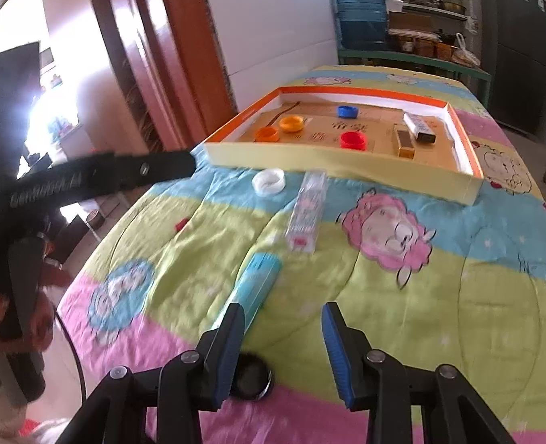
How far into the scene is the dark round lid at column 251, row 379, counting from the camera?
approx. 0.119 m

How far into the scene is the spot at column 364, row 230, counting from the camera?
approx. 0.183 m

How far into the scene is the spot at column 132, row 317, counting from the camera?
approx. 0.166 m

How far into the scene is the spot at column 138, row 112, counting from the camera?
approx. 0.446 m

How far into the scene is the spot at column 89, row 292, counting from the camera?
approx. 0.194 m

